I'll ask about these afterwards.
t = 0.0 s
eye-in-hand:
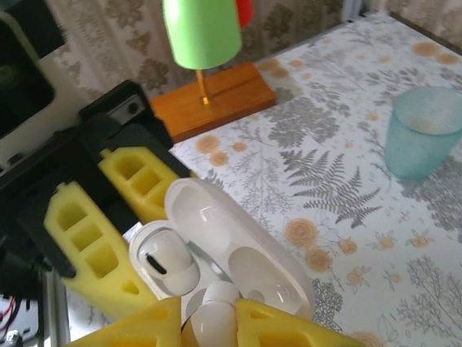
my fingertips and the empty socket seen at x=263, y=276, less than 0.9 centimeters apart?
Nope

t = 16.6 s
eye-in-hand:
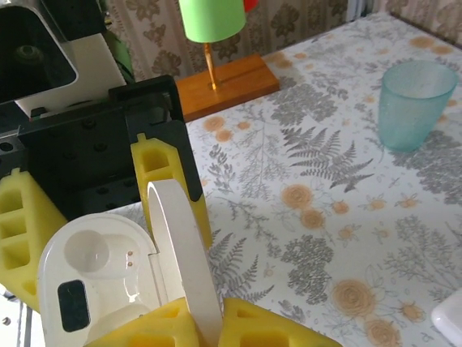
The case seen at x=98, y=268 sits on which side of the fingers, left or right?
Left

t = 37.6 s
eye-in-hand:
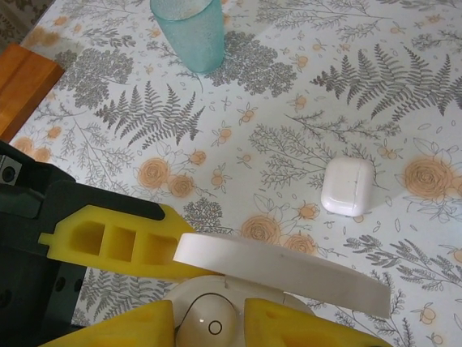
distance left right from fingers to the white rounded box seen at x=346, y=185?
Right by 13.7 centimeters

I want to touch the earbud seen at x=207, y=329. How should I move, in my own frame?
Left by 0.1 centimeters, down by 0.3 centimeters, back by 0.3 centimeters

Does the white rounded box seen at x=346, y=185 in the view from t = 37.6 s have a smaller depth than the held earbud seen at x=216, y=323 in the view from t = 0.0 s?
Nope

